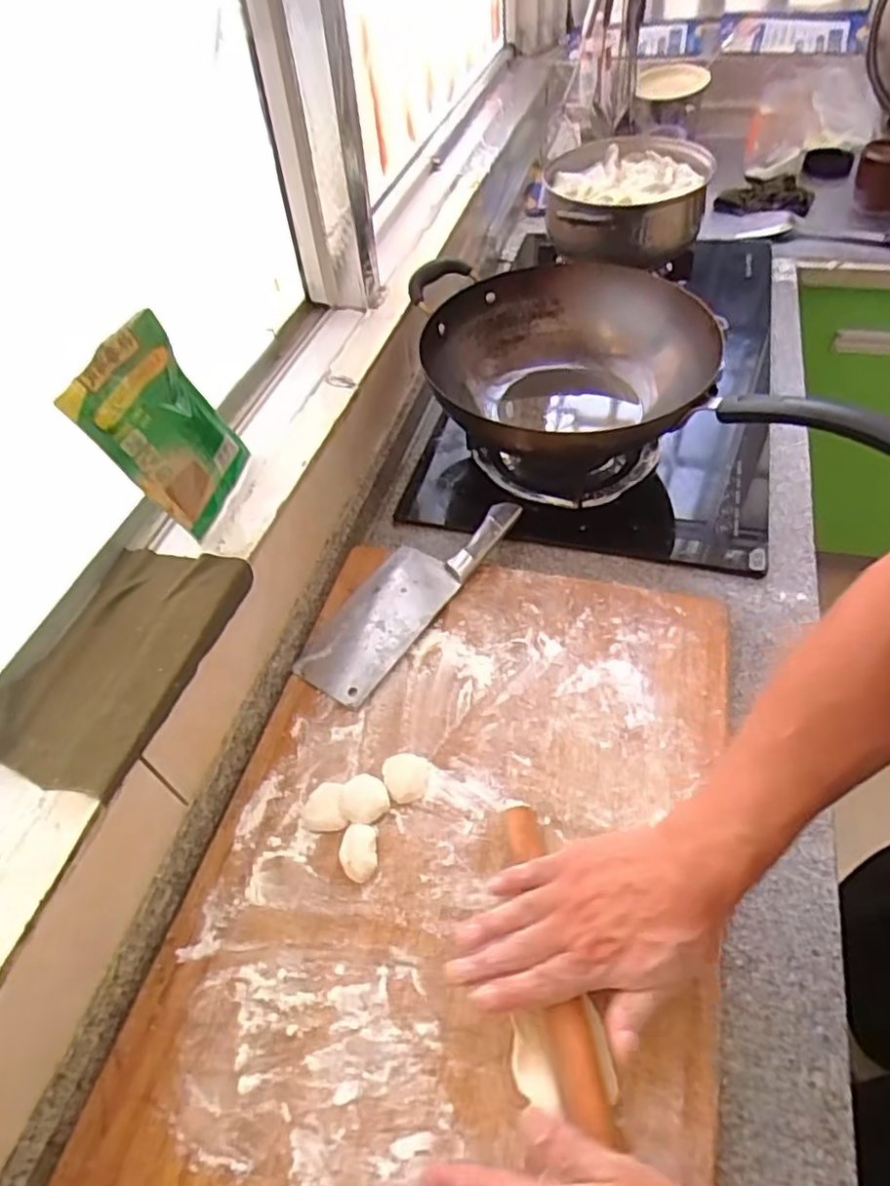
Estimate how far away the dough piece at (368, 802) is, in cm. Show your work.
Opposite edges: (366, 774), (366, 825)
Actual span ≈ 4.2 cm
Span in pixels = 825 - 774 = 51 px
Focal length ≈ 660 px
Depth = focal length × actual span / span in pixels = 660 × 4.2 / 51 = 54.4 cm
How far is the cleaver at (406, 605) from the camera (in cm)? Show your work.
Opposite edges: (502, 503), (331, 699)
Actual span ≈ 26.5 cm
Span in pixels = √((502 - 331)² + (699 - 503)²) = 260 px
Depth = focal length × actual span / span in pixels = 660 × 26.5 / 260 = 67.3 cm
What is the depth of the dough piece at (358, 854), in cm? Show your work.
Opposite edges: (358, 823), (358, 884)
Actual span ≈ 4.8 cm
Span in pixels = 884 - 823 = 61 px
Depth = focal length × actual span / span in pixels = 660 × 4.8 / 61 = 51.9 cm
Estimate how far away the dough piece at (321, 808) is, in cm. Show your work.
Opposite edges: (324, 782), (324, 833)
Actual span ≈ 4.2 cm
Span in pixels = 833 - 782 = 51 px
Depth = focal length × actual span / span in pixels = 660 × 4.2 / 51 = 54.4 cm
